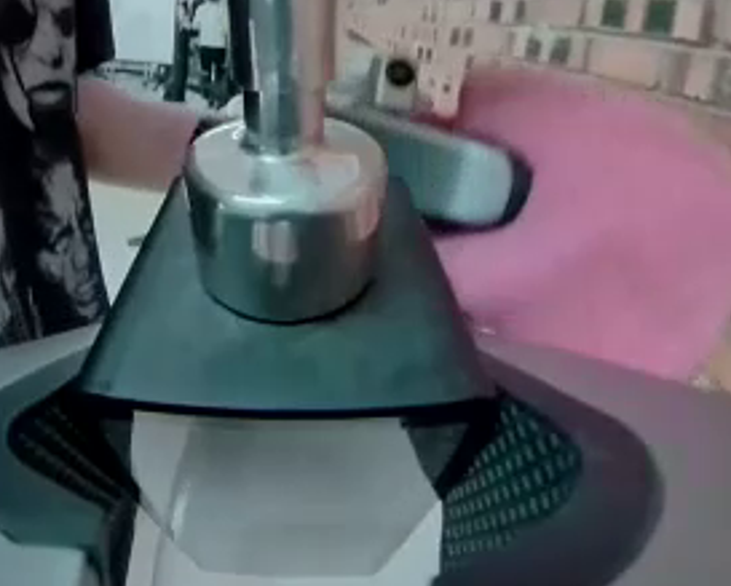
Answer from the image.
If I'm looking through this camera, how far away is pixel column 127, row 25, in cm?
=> Roughly 201.3 centimeters.
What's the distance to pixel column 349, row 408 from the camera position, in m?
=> Roughly 0.079 meters.
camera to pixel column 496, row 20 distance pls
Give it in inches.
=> Roughly 26.3 inches.
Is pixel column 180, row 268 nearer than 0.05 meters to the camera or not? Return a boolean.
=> False
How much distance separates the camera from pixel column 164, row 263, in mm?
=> Roughly 91 millimeters.
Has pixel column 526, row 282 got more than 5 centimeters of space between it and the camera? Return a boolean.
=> True
